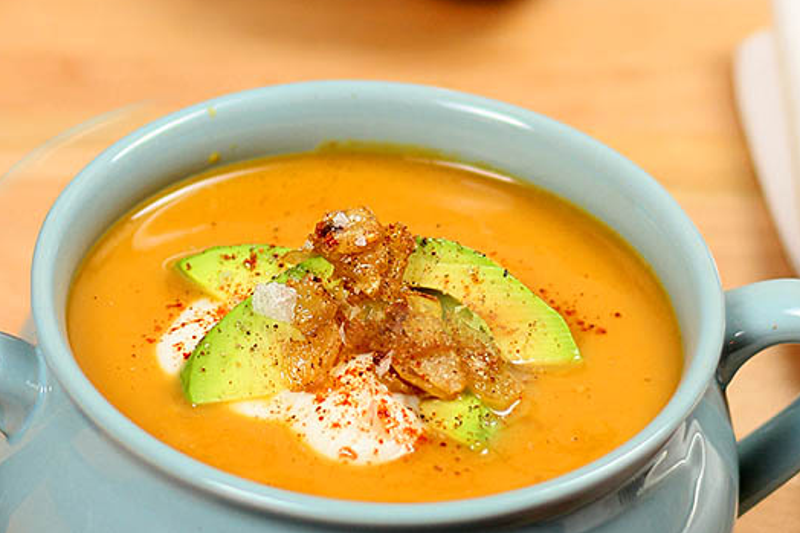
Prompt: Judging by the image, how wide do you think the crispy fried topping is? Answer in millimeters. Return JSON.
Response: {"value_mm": 32}

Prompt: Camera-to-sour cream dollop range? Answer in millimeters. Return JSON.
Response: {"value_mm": 473}

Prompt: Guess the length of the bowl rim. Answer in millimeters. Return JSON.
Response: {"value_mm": 115}

